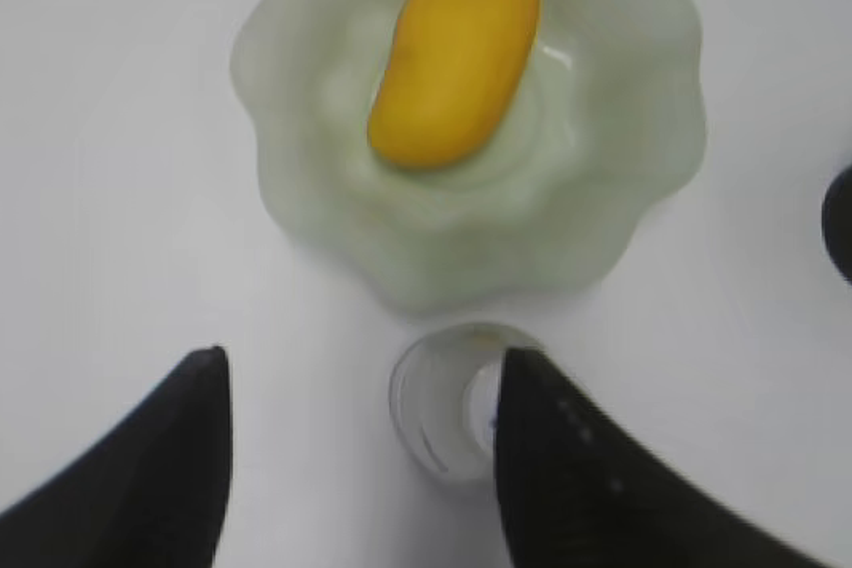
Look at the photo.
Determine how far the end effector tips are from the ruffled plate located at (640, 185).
25.0 cm
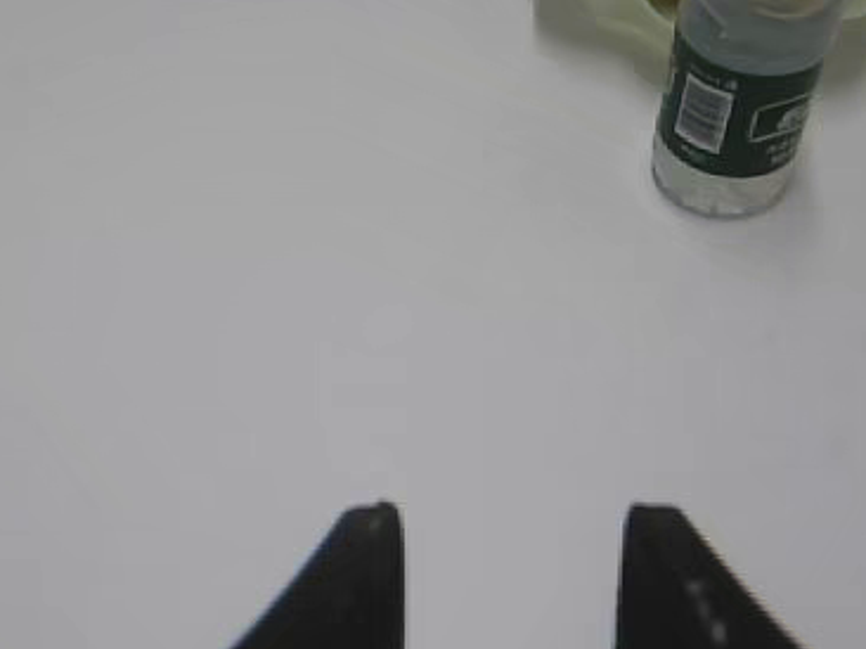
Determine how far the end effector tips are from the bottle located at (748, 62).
34.0 cm
